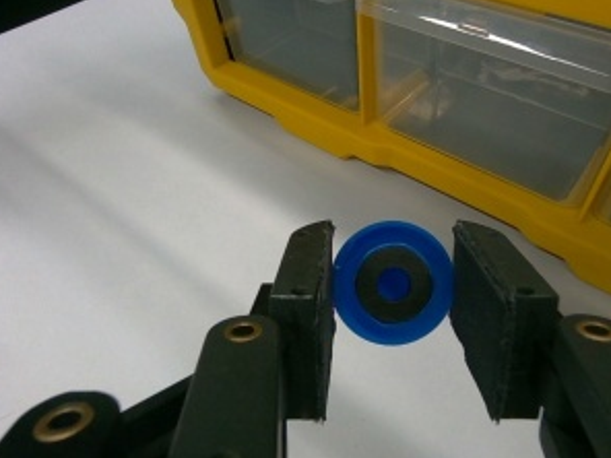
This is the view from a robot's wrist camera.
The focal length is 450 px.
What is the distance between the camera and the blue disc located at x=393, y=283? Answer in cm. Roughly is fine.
It's about 9 cm away.
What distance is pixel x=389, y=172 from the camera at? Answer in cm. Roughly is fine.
Pixel x=389, y=172 sits about 25 cm away.
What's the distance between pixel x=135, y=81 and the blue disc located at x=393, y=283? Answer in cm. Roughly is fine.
My estimate is 33 cm.
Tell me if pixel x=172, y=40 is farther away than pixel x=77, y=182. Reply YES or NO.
YES.
